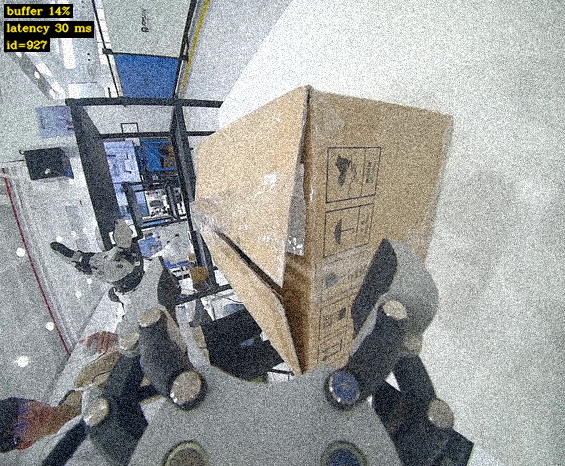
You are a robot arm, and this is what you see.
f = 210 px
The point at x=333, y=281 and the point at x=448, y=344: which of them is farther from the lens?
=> The point at x=448, y=344
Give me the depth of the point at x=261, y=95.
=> ~45.4 centimetres
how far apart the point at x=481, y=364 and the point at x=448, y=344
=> ~3.4 centimetres
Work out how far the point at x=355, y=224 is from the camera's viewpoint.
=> ~15.1 centimetres
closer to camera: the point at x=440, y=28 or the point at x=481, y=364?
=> The point at x=440, y=28
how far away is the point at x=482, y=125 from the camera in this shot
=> ~16.0 centimetres
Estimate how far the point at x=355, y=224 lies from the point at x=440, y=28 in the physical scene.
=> ~19.8 centimetres
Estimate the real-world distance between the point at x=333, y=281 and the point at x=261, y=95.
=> ~45.4 centimetres
